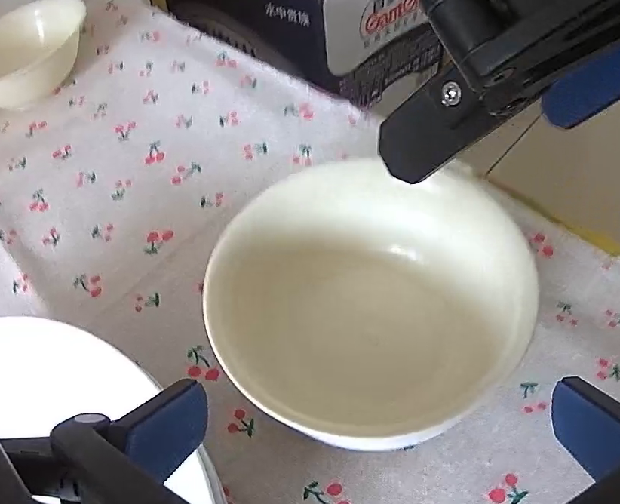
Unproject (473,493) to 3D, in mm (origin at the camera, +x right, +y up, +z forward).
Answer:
(59, -90, 188)

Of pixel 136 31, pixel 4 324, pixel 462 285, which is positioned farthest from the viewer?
pixel 136 31

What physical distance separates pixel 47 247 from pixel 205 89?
139mm

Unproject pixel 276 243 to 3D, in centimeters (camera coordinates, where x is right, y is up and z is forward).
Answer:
(-1.1, 0.3, 18.0)

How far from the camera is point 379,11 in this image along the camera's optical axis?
62.5 centimetres

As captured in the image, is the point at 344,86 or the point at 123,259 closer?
the point at 123,259

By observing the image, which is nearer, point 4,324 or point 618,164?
point 4,324

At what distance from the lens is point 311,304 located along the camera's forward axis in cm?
17.4

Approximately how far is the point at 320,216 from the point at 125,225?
0.459 ft

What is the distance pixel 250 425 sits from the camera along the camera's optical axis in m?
0.215

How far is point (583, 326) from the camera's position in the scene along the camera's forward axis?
0.223 m

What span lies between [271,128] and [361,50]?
38.3 cm

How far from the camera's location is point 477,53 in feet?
0.256

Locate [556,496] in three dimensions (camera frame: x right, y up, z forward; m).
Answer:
(0.090, -0.093, 0.181)

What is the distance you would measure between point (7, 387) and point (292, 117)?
210mm

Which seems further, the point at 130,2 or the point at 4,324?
the point at 130,2

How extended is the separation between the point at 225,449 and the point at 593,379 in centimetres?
15.2

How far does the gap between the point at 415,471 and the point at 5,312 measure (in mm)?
212

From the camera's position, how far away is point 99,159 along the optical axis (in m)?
0.319

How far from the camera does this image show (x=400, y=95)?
2.524ft

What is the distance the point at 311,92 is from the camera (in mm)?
329

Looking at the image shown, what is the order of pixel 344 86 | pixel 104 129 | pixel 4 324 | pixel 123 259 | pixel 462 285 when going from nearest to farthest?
pixel 462 285 → pixel 4 324 → pixel 123 259 → pixel 104 129 → pixel 344 86

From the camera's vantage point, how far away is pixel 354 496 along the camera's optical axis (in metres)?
0.194
